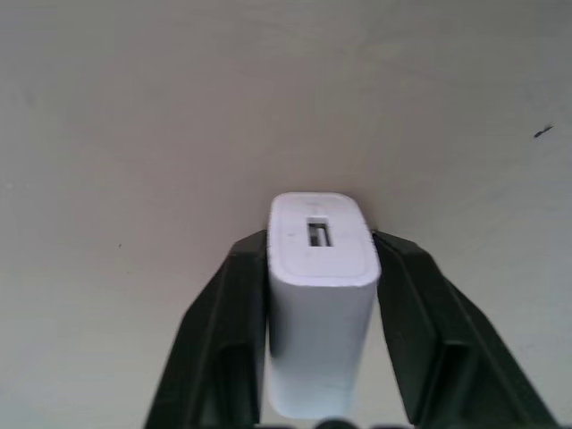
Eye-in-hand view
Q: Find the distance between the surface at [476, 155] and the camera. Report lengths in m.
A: It's about 0.09 metres away.
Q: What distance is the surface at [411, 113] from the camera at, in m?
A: The depth is 0.08 metres.
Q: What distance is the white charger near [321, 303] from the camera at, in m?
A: It's 0.08 metres away.
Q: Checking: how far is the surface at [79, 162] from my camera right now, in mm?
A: Looks like 91 millimetres.
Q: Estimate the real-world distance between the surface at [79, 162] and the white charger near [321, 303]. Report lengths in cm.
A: My estimate is 7 centimetres.
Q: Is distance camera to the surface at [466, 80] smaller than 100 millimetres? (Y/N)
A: Y
